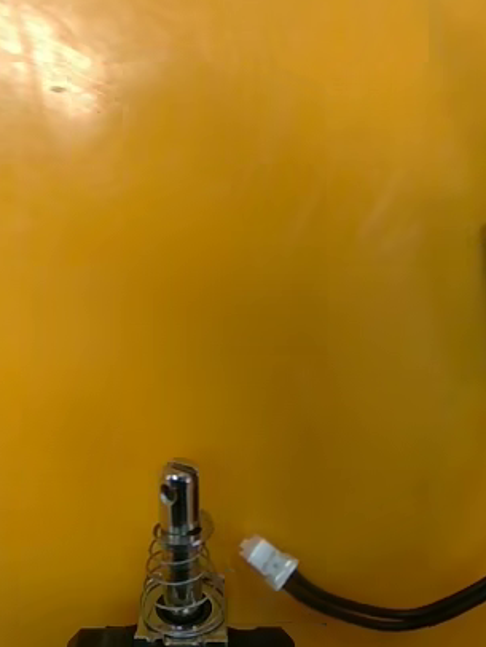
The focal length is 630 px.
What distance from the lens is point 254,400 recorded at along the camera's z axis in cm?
10.3

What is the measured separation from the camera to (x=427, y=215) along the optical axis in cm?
10.0

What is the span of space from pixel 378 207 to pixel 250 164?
21 millimetres

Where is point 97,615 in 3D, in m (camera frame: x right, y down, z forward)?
(-0.026, 0.053, 0.109)

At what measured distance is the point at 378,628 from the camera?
0.11 metres

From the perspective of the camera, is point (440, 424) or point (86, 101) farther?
point (440, 424)

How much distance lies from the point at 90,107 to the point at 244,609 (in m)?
0.09

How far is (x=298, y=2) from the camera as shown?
0.294 ft

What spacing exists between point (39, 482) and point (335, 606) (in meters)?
0.06

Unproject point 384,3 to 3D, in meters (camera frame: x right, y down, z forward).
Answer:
(0.020, -0.045, 0.092)

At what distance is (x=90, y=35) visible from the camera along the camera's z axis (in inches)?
3.39

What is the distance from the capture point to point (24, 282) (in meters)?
0.09

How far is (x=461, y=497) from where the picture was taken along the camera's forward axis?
4.49 inches

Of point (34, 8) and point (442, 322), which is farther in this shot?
point (442, 322)

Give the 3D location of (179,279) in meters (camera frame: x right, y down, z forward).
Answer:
(-0.010, -0.007, 0.096)

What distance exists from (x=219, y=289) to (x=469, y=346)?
0.04m

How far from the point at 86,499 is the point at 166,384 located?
0.02m

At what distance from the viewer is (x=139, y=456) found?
10.2 centimetres

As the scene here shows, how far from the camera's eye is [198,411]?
102mm

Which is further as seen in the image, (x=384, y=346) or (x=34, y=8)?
(x=384, y=346)
